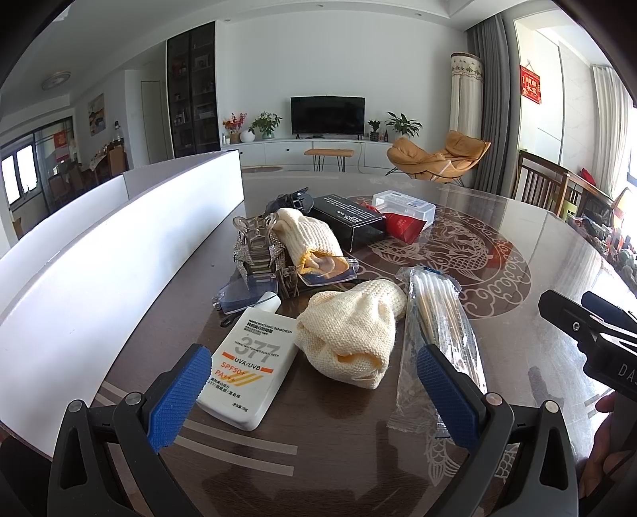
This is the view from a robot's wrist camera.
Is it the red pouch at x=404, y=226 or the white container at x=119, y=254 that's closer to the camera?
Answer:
Looking at the red pouch at x=404, y=226 and the white container at x=119, y=254, the camera sits closer to the white container.
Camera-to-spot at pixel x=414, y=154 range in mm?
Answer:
From the lens, the spot at pixel x=414, y=154 is about 1868 millimeters away.
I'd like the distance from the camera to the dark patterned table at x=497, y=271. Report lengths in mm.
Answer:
The dark patterned table at x=497, y=271 is at a depth of 249 millimeters.
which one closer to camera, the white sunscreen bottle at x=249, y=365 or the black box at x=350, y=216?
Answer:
Of the white sunscreen bottle at x=249, y=365 and the black box at x=350, y=216, the camera is closer to the white sunscreen bottle.
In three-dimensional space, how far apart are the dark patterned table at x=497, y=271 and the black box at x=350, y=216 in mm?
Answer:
As the crow flies, the dark patterned table at x=497, y=271 to the black box at x=350, y=216 is 205 millimeters.
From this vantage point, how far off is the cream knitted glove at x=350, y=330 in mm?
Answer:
The depth of the cream knitted glove at x=350, y=330 is 125 millimeters.
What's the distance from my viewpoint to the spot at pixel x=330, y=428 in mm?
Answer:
Measured from the camera, the spot at pixel x=330, y=428 is 125 millimeters away.
